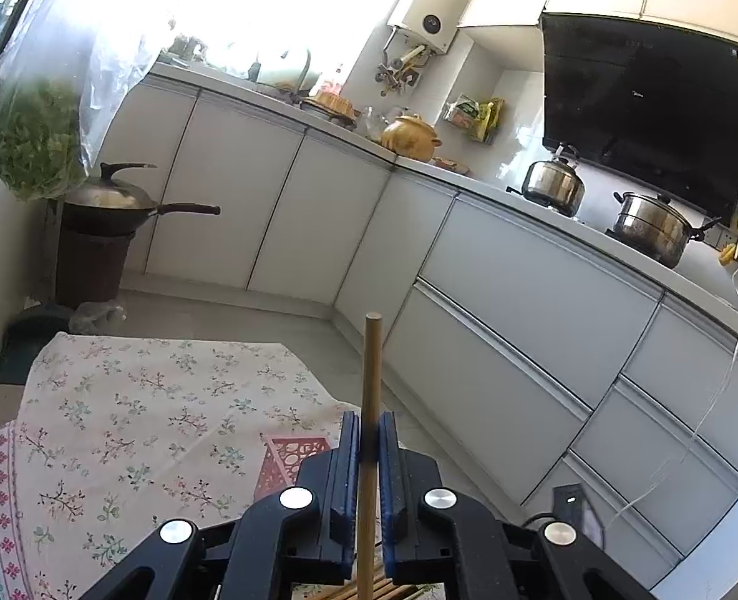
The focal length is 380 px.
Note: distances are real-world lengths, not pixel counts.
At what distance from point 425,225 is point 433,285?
0.23 meters

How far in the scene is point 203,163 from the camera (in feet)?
3.70

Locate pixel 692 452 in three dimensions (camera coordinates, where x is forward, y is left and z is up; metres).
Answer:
(0.548, -0.687, -0.304)

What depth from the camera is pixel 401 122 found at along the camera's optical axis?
56.44 inches

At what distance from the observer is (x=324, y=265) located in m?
1.57

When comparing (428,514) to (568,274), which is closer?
(428,514)

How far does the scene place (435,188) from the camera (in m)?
1.30

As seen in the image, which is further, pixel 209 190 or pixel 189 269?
pixel 189 269

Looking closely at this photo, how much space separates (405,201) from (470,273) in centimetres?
44.1

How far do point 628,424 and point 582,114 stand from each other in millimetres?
1222

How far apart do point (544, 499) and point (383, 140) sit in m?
1.37

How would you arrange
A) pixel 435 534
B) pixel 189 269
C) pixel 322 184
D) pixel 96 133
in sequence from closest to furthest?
pixel 435 534 → pixel 96 133 → pixel 189 269 → pixel 322 184

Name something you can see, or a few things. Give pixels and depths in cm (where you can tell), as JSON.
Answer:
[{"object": "stand", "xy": [90, 268], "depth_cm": 83.5}, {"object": "wooden chopstick", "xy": [372, 371]}, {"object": "floral tablecloth", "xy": [135, 421], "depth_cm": 41.7}]

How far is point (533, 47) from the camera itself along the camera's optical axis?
139.6cm

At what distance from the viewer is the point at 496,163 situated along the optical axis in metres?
1.77

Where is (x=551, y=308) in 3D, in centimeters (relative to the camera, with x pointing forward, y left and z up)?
(90.5, -46.3, -1.5)

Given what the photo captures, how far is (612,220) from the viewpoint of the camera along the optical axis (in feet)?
4.29

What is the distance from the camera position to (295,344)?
55.48 inches
